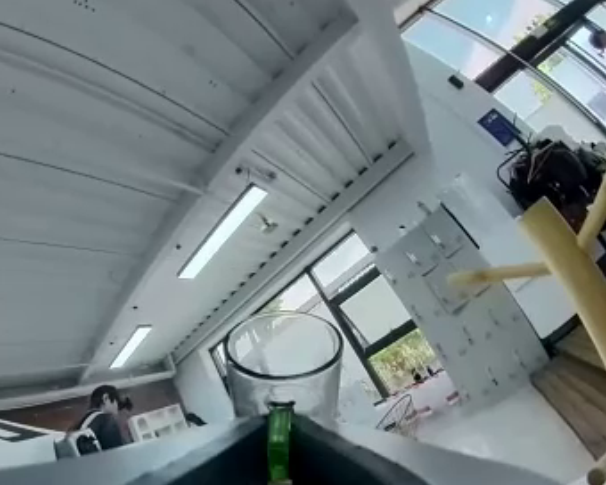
Q: Could you estimate how far the spot at (416,147) is from the camera?
A: 3.06 m.
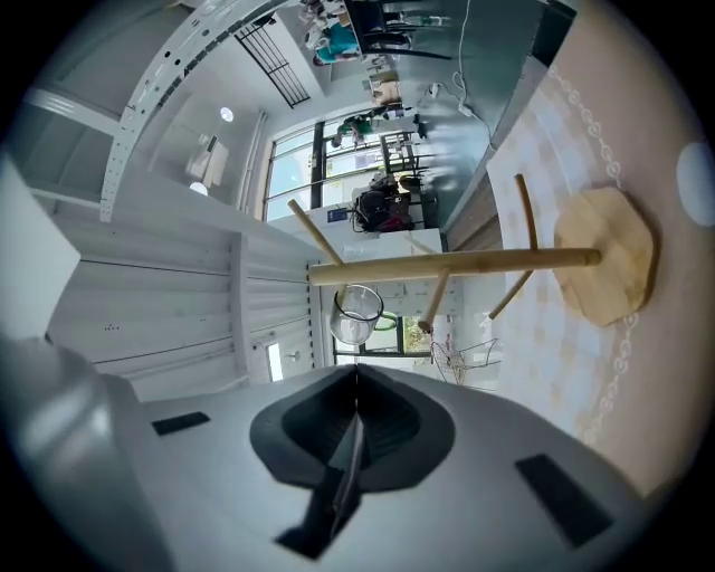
Q: Could you estimate how far the tree near (447,267) is from the camera?
A: 0.13 m.
